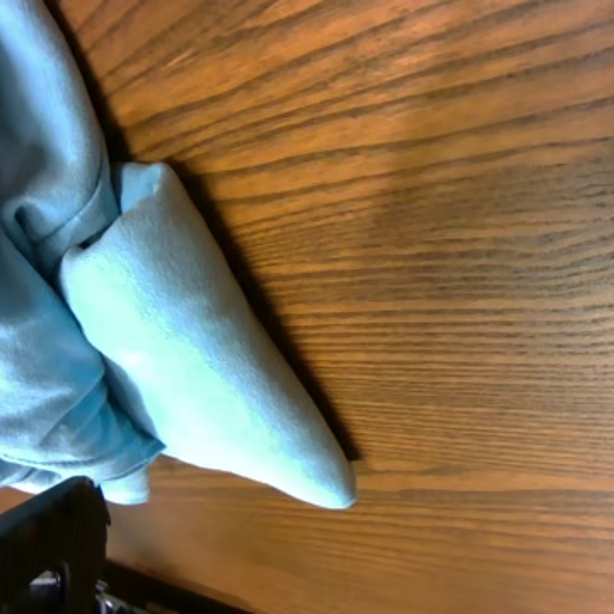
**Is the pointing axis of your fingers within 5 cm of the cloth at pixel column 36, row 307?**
no

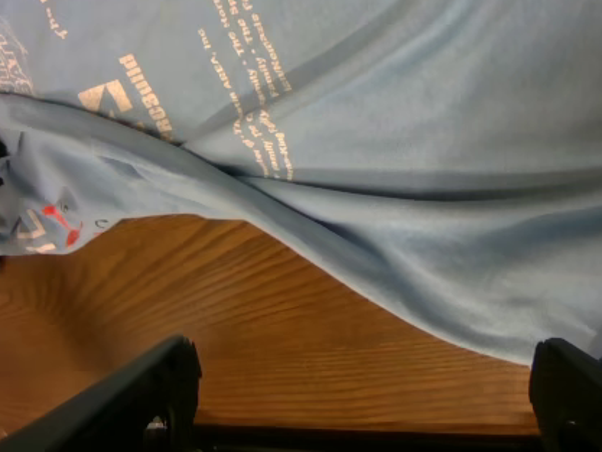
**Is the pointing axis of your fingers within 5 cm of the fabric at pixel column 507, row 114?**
no

